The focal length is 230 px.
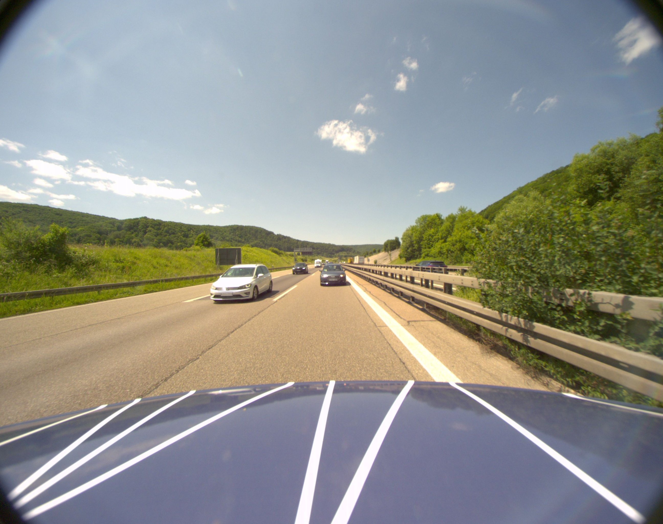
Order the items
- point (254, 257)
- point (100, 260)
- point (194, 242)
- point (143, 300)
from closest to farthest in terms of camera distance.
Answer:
point (143, 300), point (100, 260), point (254, 257), point (194, 242)

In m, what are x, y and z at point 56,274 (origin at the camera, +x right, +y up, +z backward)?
(-15.84, -0.58, -13.37)

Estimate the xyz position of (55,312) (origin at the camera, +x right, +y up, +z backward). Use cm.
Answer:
(-1111, -193, -933)

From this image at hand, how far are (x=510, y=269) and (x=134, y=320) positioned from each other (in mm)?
9932

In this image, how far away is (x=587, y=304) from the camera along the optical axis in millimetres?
2420

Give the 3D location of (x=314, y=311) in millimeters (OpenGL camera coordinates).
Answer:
(-633, -1604, -7999)

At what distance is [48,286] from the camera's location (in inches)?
476

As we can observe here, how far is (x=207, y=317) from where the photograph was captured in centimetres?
749

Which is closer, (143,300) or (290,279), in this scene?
(143,300)

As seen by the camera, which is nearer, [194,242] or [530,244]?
[530,244]

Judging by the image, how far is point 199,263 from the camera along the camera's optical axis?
95.9 ft

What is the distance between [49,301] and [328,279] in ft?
41.1

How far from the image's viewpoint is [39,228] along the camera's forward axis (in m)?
13.8

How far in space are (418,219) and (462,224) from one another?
16.3 m

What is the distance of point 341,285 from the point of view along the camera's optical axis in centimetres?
1554

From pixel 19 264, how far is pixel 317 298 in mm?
16261

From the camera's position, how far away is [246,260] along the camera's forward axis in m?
44.9

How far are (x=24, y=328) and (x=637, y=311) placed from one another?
12926 mm

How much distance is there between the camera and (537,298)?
261 cm

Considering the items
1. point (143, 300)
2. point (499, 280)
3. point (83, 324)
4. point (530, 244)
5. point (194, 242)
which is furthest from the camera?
point (194, 242)

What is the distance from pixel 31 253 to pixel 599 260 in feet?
73.9

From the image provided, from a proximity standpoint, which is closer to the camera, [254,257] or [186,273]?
[186,273]

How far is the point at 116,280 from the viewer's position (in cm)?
1634
